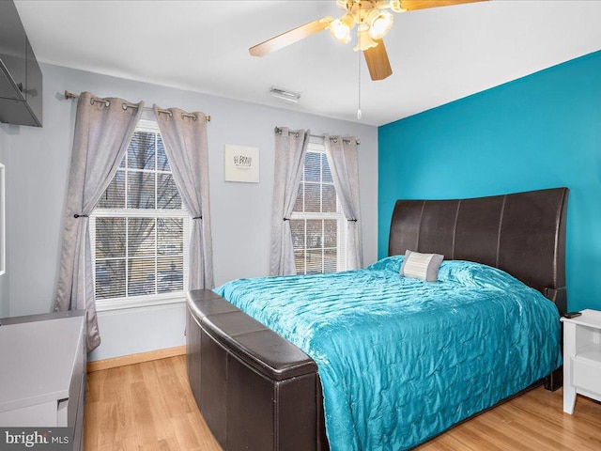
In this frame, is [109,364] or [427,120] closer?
[109,364]

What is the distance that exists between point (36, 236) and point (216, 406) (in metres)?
2.14

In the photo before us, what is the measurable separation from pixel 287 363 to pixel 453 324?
1.13 metres

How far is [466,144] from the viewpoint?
3590 mm

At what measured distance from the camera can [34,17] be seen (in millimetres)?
2162

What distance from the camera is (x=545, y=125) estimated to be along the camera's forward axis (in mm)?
2932

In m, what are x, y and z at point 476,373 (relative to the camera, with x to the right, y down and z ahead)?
(1.08, 0.91, 2.07)

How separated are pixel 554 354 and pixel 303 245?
8.54ft

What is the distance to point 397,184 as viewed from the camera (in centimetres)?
443

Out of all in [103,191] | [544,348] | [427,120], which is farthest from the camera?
[427,120]

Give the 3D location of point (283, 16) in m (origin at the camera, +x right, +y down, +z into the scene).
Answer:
(-0.11, -1.34, 2.16)

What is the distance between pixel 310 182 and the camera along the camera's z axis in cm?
425

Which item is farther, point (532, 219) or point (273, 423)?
point (532, 219)

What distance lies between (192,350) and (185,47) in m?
2.25

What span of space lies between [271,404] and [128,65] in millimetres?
2881

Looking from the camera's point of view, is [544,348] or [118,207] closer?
[544,348]

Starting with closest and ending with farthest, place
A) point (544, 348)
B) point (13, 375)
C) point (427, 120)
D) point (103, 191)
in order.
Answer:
point (13, 375)
point (544, 348)
point (103, 191)
point (427, 120)

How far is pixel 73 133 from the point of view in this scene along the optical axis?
2.90 m

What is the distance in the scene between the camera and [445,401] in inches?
75.3

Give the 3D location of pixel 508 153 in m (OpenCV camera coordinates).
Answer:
(1.98, -0.68, 3.21)

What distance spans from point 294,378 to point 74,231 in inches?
94.9

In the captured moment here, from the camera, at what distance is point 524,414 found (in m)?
2.22

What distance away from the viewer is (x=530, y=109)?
3.03 m
